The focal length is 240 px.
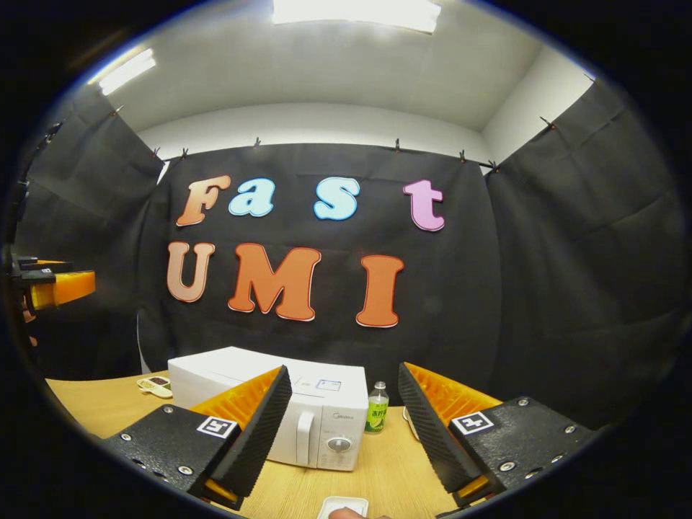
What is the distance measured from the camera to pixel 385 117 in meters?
1.796

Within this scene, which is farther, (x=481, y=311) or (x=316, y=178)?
(x=316, y=178)

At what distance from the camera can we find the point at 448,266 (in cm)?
86.7

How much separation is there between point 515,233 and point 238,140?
2.112 m

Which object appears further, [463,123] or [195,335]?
[463,123]

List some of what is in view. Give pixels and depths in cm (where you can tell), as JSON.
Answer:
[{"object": "green bottle", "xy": [375, 417], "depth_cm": 48.3}, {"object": "table", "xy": [95, 403]}, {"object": "shut microwave", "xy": [330, 409], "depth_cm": 30.3}]

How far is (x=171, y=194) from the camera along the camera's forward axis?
0.908 m

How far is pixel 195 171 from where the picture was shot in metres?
0.954

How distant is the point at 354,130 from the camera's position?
5.591 ft

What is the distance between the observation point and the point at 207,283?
819 millimetres

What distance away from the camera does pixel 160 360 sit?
0.682 m

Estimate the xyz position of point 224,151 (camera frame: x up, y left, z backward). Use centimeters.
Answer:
(70.0, 68.2, -102.5)

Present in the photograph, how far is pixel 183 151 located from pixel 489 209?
1790mm

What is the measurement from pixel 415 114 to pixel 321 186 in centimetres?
180.9

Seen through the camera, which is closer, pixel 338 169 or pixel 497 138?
pixel 338 169

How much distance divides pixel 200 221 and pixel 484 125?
2715mm

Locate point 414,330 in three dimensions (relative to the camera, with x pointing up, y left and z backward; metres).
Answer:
(-0.303, -0.259, -0.801)

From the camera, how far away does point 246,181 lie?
3.192ft
